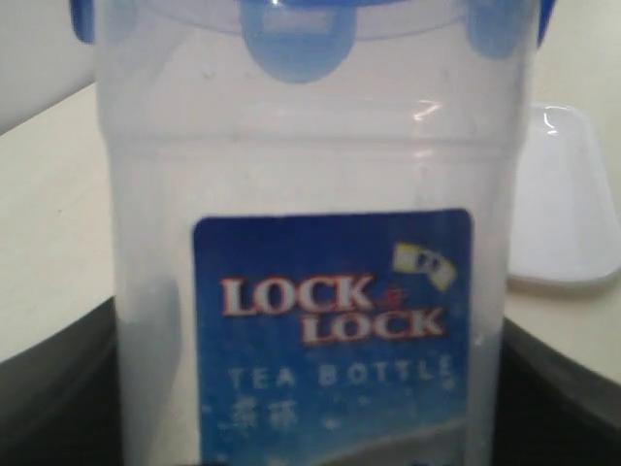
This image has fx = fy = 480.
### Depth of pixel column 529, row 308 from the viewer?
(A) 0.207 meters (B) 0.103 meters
(A) 0.207 meters

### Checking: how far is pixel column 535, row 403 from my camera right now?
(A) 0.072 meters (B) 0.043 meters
(A) 0.072 meters

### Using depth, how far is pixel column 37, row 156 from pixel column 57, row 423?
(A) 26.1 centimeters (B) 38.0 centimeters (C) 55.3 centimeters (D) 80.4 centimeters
(B) 38.0 centimeters

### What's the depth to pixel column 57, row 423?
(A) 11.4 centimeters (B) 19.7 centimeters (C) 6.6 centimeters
(C) 6.6 centimeters

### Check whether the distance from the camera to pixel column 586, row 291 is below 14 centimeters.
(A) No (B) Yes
(A) No

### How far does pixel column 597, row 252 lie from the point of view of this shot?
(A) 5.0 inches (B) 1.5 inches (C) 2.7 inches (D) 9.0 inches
(D) 9.0 inches

